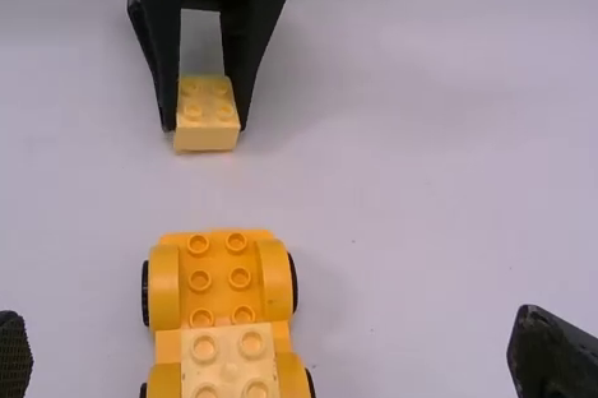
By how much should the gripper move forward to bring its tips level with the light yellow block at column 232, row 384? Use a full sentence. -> The along-axis distance from the fingertips to the light yellow block at column 232, row 384 works out to 4.3 centimetres.
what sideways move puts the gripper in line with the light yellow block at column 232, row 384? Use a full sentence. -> The arm's lateral step to align the jaws with the light yellow block at column 232, row 384 is 1.1 centimetres left.
